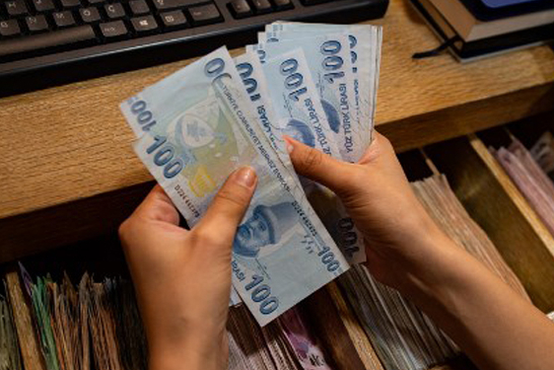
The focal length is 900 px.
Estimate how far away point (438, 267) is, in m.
0.55
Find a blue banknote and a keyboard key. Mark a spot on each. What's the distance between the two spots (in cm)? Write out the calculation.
Blue banknote: pixel (204, 159), depth: about 52.2 cm
Keyboard key: pixel (13, 46), depth: about 54.8 cm
Difference in the image plane: about 13.6 cm
Depth difference = 54.8 - 52.2 = 2.6 cm
Straight-line distance = sqrt(difference in the image plane^2 + depth difference^2) = sqrt(13.6^2 + 2.6^2) = 13.8 cm
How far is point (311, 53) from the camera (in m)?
0.55
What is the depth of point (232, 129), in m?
0.52
